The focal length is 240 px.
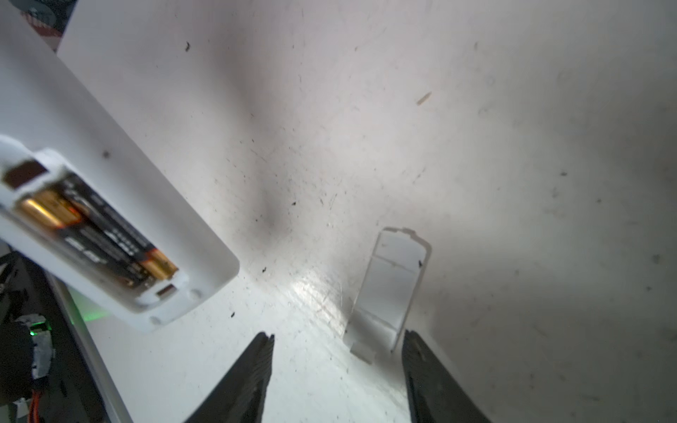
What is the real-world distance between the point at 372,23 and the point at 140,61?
22.2 cm

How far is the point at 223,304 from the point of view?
0.514 feet

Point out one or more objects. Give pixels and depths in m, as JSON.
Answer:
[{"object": "pale flat plastic cover", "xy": [392, 289], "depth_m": 0.119}, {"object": "long slim white remote control", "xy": [140, 184], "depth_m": 0.084}]

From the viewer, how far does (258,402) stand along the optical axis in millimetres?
81

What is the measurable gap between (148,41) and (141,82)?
0.121 feet

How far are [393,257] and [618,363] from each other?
0.09 meters

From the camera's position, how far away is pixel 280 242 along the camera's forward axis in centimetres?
14.5

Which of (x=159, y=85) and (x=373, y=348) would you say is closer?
(x=373, y=348)

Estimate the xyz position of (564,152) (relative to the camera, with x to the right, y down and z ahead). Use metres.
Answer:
(0.094, -0.022, 0.099)

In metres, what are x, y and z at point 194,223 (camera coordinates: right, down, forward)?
(-0.060, 0.006, 0.100)

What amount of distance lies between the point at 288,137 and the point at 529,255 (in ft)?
0.44

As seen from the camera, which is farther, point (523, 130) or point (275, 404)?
point (275, 404)

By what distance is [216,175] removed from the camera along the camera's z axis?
169 millimetres

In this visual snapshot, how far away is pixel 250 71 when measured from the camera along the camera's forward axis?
0.547 ft

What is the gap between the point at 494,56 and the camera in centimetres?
11.2

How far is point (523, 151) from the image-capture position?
0.10m

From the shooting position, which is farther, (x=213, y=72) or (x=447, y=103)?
(x=213, y=72)

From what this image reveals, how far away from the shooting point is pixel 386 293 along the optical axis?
12.0 cm
